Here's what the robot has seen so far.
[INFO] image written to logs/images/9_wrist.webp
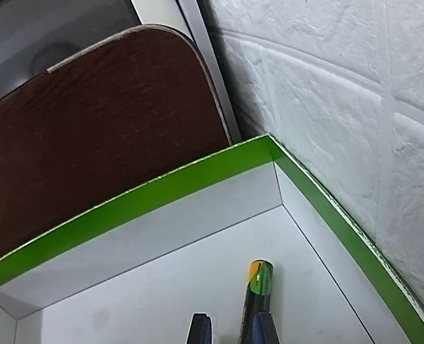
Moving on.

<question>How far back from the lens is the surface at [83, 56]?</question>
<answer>7 in</answer>
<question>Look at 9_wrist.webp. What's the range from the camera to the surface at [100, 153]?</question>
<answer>8 in</answer>
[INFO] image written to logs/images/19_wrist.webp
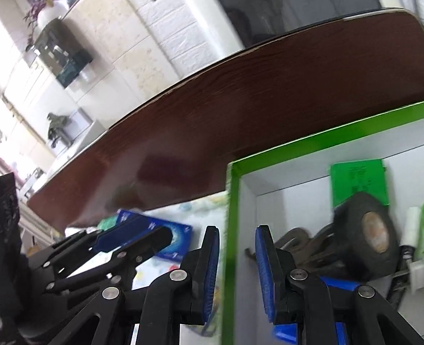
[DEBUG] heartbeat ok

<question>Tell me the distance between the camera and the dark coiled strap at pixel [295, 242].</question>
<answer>7 in</answer>
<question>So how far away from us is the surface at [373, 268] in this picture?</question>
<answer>5 in</answer>
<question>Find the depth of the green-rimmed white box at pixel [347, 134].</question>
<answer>7 in</answer>
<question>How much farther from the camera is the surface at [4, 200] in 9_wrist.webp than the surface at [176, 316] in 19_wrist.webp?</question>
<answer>5 in</answer>
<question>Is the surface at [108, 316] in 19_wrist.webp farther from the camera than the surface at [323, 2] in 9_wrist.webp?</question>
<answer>no</answer>
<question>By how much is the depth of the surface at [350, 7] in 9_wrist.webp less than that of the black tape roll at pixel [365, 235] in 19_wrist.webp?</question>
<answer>2 in</answer>
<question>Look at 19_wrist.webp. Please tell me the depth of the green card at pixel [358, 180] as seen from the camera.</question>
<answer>7 in</answer>
